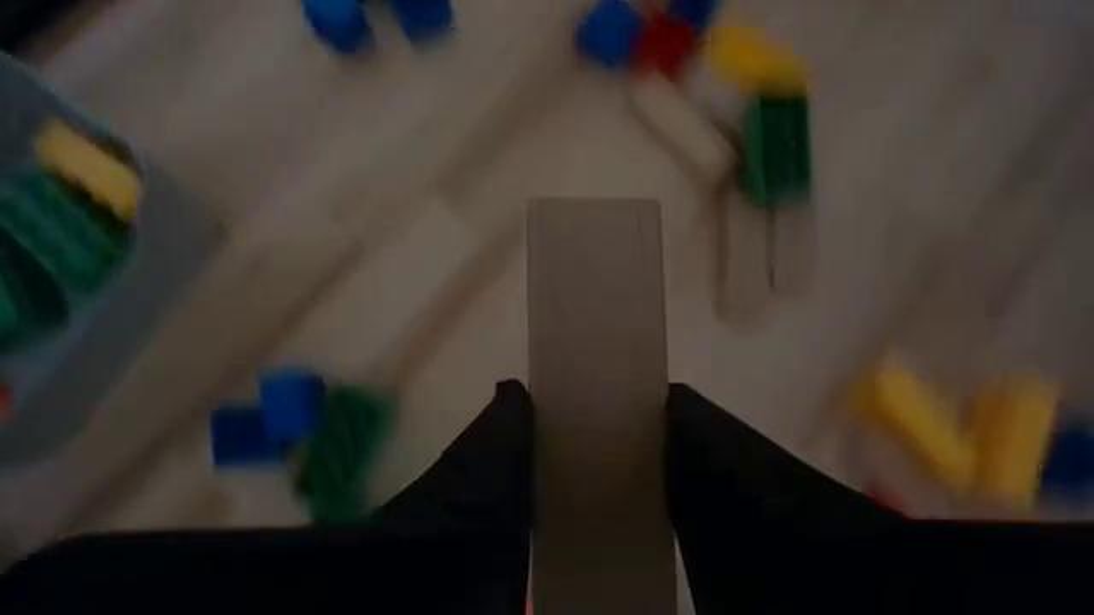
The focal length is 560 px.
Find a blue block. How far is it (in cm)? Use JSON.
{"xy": [339, 35], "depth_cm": 32.5}
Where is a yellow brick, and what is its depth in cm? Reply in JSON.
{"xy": [65, 152], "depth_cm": 29.2}
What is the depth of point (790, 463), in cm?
7.1
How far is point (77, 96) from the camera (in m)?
0.335
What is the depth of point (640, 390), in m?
0.098
